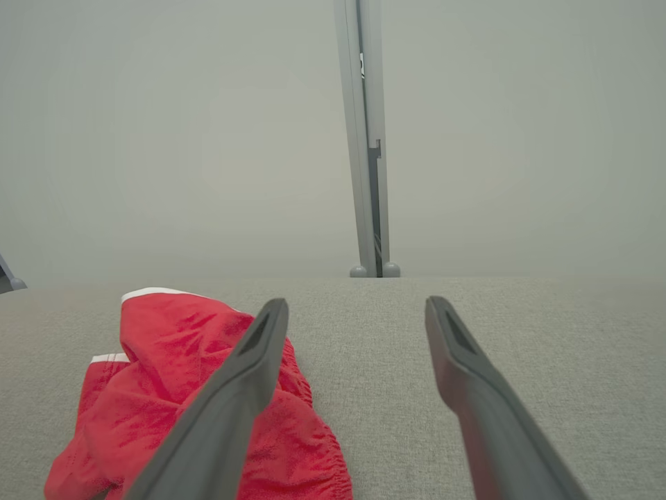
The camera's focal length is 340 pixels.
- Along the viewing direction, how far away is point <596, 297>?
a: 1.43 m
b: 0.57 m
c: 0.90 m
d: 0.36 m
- d
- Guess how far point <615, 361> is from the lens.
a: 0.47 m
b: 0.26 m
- b
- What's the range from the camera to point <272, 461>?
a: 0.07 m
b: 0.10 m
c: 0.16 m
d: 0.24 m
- c
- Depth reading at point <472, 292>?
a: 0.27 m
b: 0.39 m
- b
